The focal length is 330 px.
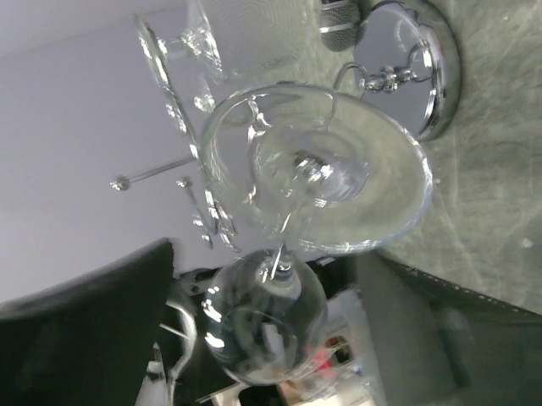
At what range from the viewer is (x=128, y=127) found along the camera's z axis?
0.89 metres

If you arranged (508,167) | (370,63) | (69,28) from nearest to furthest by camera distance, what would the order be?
(508,167) → (370,63) → (69,28)

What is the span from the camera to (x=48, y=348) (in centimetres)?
6.8

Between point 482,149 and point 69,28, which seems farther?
point 69,28

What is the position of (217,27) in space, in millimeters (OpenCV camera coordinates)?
(-41, -119, 227)

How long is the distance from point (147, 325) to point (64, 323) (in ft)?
0.16

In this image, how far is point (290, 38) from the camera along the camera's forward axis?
0.793 ft

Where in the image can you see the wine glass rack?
(428, 76)

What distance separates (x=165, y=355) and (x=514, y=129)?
0.32 meters

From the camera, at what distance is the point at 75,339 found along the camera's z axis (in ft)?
0.25

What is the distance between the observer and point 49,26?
31.19 inches

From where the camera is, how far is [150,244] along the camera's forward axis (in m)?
0.91

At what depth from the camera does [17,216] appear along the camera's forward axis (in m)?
0.84

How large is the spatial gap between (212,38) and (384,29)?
7.21 inches

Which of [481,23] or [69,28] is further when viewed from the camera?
[69,28]

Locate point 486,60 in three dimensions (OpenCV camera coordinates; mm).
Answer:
(163, -110, 256)

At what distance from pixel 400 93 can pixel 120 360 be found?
0.33m

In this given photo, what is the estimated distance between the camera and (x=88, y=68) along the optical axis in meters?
0.87
